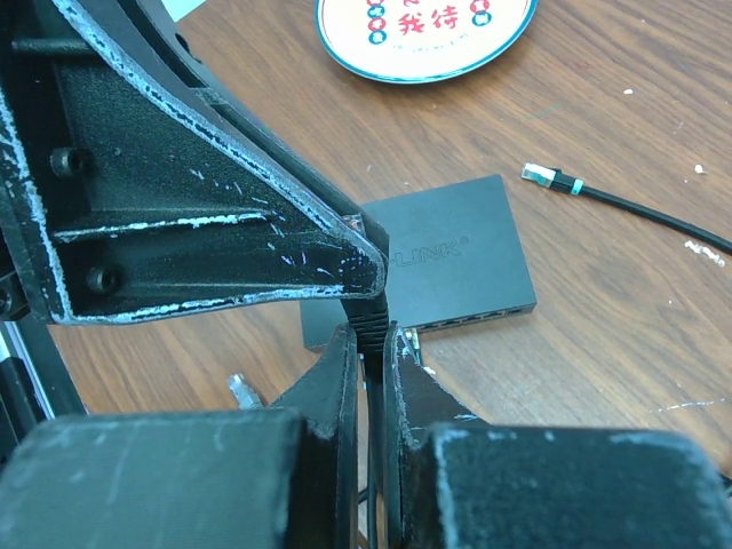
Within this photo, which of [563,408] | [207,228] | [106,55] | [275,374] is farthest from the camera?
[275,374]

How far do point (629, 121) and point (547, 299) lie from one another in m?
0.16

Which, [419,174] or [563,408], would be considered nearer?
[563,408]

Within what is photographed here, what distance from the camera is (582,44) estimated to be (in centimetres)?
37.8

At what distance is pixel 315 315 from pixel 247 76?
0.27 meters

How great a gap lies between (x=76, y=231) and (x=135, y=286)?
0.02 metres

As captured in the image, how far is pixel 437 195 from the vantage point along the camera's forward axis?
327 mm

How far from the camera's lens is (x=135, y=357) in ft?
1.17

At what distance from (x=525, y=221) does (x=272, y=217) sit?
0.27 m

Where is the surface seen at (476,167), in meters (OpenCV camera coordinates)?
(0.080, -0.091, 0.358)

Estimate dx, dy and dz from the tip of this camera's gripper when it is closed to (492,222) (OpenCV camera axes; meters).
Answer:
(0.083, -0.059, 0.164)

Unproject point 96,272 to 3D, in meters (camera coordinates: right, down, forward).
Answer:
(-0.067, -0.002, 0.108)

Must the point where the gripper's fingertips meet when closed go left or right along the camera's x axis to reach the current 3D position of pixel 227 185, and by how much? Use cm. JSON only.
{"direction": "left", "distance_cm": 3.3}

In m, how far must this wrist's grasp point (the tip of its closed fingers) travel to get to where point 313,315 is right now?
0.17

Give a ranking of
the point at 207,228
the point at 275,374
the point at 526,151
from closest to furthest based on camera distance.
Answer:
the point at 207,228 → the point at 275,374 → the point at 526,151

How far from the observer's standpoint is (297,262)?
0.12 meters

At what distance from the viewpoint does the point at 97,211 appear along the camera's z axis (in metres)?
0.10

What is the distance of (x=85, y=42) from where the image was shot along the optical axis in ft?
0.28

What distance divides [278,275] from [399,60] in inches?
13.63

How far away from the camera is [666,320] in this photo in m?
0.29

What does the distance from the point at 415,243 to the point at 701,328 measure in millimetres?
195

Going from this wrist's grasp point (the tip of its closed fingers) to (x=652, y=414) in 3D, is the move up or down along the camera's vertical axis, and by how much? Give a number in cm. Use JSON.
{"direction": "down", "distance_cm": 6.6}

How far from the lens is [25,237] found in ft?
0.31

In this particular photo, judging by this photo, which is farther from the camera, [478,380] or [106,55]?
[478,380]

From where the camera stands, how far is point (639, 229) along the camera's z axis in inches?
12.53

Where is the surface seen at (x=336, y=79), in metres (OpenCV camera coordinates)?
(-0.035, -0.186, 0.413)

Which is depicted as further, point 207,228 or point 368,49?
point 368,49
